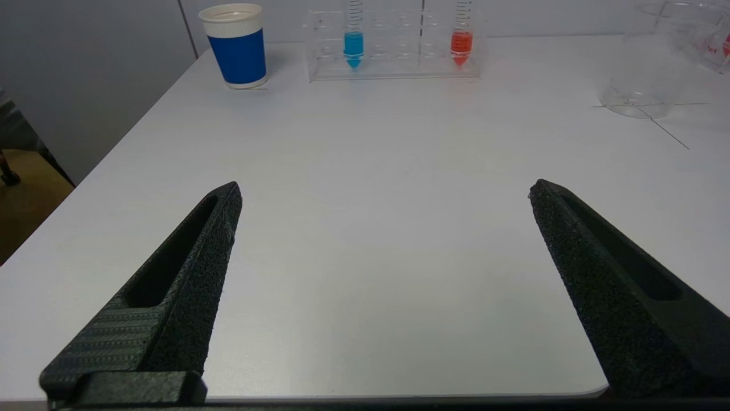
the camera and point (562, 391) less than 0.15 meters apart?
nope

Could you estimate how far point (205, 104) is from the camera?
roughly 0.476 meters

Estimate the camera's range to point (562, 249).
roughly 0.103 meters

